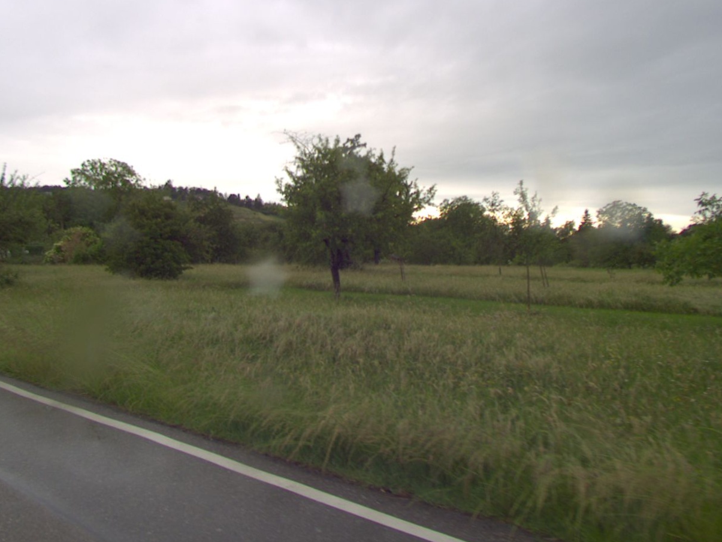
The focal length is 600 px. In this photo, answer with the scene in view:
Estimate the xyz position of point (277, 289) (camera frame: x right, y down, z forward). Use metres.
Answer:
(-4.28, 0.92, 30.21)

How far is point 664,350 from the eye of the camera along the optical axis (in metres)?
9.20

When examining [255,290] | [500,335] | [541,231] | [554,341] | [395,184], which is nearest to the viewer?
[554,341]

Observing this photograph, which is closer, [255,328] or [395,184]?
[255,328]

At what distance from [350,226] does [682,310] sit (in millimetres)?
10953

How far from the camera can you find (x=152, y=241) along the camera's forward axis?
28.8m

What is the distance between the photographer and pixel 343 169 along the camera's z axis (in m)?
21.4

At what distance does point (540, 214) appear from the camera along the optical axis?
1797 cm

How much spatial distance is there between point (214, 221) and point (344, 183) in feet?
161

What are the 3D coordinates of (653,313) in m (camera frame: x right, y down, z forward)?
(9.62, 1.33, 20.46)

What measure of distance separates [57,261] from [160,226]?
1073 inches

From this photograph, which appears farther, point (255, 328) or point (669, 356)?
point (255, 328)

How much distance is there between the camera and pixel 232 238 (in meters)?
66.3

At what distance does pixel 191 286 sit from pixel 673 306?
2186 cm

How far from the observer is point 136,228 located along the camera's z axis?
2914cm

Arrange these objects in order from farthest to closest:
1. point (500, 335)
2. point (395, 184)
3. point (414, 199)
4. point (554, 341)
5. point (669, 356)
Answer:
point (414, 199), point (395, 184), point (500, 335), point (554, 341), point (669, 356)

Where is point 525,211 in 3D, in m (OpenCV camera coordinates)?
(4.95, -1.78, 18.37)

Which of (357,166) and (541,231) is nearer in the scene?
(541,231)

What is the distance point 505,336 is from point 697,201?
8858 mm

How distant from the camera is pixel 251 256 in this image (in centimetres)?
6895

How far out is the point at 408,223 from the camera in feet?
70.5

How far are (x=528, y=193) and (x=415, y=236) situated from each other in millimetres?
5732

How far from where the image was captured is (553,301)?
22727mm
